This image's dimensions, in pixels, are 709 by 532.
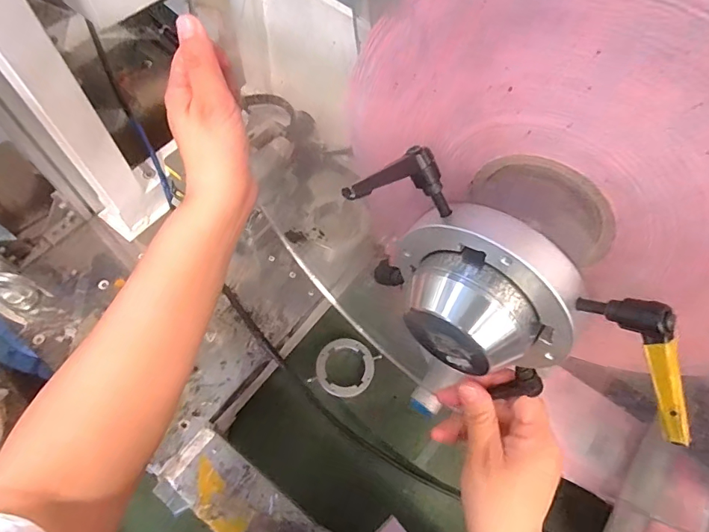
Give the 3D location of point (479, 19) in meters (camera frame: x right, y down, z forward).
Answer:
(0.059, -0.118, 0.211)

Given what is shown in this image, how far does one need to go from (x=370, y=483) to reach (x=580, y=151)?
2.243 ft

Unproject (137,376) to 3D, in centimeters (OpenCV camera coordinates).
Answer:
(-13.5, 6.9, 27.6)

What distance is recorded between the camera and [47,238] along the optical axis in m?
0.694

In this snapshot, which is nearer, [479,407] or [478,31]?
[478,31]

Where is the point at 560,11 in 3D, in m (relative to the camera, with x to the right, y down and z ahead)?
(0.088, -0.109, 0.189)

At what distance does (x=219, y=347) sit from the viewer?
2.079ft

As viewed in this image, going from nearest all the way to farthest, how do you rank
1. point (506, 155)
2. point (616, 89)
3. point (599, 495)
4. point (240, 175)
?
point (616, 89) → point (506, 155) → point (240, 175) → point (599, 495)

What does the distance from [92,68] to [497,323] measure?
1.074 metres

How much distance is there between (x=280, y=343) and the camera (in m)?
0.652

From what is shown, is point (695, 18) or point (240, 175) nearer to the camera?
point (695, 18)

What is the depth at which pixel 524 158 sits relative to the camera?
25.5 cm

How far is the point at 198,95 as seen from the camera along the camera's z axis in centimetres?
28.3

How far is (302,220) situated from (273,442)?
1.295 feet

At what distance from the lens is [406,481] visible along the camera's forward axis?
0.745 m

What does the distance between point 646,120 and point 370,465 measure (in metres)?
0.706

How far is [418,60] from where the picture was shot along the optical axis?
250 mm

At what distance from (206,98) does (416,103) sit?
0.133m

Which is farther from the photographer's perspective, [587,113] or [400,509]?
[400,509]

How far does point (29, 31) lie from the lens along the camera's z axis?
0.430 metres

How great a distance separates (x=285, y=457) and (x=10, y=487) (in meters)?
0.572

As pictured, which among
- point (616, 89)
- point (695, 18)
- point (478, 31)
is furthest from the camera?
point (478, 31)

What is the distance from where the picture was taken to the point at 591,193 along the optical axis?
243 mm
